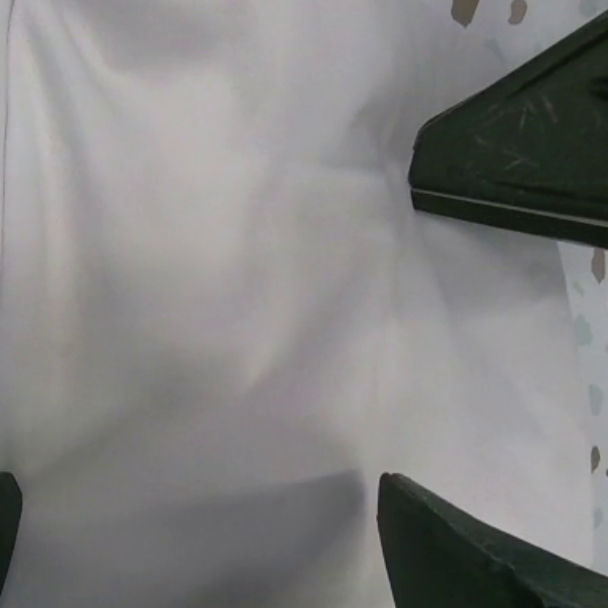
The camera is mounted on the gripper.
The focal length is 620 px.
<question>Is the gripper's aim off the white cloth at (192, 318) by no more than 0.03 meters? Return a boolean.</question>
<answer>true</answer>
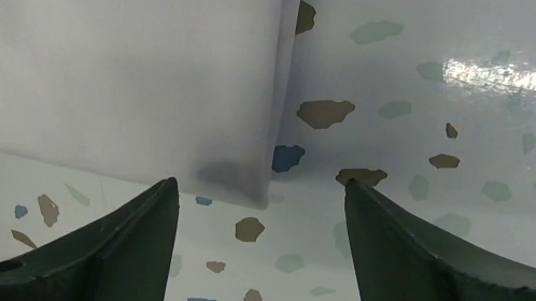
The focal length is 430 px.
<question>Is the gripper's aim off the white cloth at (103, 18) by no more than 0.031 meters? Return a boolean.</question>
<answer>false</answer>
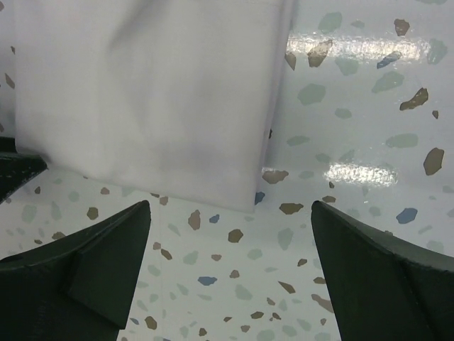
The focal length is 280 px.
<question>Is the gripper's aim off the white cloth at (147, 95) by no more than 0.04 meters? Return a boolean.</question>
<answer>false</answer>
